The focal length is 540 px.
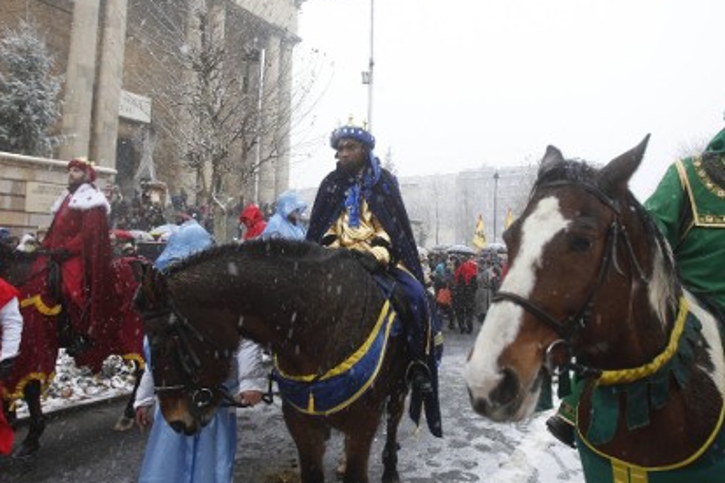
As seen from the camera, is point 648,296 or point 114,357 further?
point 114,357

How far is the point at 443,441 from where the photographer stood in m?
6.31

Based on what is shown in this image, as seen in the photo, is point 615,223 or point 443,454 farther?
point 443,454

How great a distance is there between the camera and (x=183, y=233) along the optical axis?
4166 millimetres

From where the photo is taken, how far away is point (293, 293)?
3.23 metres

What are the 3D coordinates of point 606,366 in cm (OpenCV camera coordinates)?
(83, 42, 184)

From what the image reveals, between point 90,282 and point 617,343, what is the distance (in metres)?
5.56

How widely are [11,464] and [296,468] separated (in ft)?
8.78

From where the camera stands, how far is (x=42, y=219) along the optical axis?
15.8 m

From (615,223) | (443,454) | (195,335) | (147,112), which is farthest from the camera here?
(147,112)

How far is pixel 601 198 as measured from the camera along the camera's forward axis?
1747 millimetres

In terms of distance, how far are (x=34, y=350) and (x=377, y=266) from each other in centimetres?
384

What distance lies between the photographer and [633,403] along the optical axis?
72.9 inches

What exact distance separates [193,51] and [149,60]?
17.3 m

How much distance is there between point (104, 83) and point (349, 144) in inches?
957

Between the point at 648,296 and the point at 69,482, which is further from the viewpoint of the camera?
the point at 69,482

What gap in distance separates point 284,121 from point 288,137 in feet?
7.01

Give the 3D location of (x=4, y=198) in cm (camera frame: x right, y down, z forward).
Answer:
(-977, -120, 1485)

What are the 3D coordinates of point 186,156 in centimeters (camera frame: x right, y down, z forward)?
(-491, -240, 1501)

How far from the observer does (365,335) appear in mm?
3421

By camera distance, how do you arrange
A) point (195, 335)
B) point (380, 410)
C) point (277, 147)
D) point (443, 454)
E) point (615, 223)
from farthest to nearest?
point (277, 147)
point (443, 454)
point (380, 410)
point (195, 335)
point (615, 223)

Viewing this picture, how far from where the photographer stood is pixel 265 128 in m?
14.9

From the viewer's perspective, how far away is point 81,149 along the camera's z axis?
22719mm
